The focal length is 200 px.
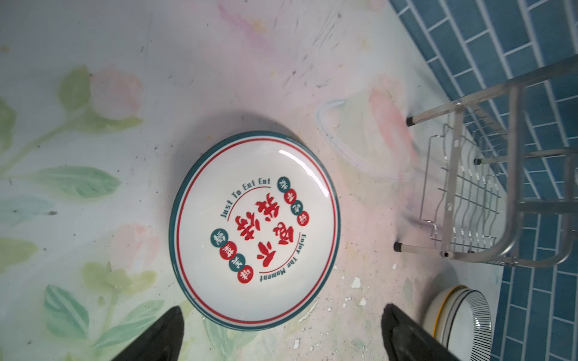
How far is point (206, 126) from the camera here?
0.214 meters

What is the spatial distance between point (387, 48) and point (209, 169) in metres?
0.382

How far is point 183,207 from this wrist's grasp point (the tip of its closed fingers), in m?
0.132

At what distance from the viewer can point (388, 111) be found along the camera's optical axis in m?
0.363

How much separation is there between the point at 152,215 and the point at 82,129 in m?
0.085

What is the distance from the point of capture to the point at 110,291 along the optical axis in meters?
0.176

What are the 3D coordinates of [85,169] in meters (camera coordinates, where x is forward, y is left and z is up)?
(0.169, 0.164, 0.019)

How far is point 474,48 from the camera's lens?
0.404 m

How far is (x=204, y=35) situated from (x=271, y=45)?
0.081m

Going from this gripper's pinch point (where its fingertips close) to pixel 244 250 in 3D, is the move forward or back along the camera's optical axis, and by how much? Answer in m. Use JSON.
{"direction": "forward", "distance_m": 0.130}

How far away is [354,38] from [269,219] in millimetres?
304

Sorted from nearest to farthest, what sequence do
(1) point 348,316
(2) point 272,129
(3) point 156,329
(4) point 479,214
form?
(3) point 156,329, (2) point 272,129, (1) point 348,316, (4) point 479,214

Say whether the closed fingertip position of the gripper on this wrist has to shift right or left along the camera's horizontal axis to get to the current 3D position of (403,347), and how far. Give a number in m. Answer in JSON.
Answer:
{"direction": "right", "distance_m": 0.047}

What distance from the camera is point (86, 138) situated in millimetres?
169

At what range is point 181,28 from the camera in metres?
0.204

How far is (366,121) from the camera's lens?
33.6 cm

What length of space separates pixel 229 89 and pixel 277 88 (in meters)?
0.063

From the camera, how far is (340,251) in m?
0.306

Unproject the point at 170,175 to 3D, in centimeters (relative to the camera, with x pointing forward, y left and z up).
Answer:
(19.7, 10.9, 1.6)

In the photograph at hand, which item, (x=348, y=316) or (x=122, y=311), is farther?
(x=348, y=316)

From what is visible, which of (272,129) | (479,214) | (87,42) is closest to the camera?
(87,42)

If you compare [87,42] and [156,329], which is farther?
[87,42]

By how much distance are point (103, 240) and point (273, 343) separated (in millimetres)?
211

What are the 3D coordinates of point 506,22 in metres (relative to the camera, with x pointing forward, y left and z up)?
(0.356, -0.392, 0.280)

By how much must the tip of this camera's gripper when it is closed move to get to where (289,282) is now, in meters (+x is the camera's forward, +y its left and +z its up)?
(0.155, -0.008, -0.053)

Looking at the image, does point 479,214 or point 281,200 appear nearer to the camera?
point 281,200

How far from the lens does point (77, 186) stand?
166 millimetres
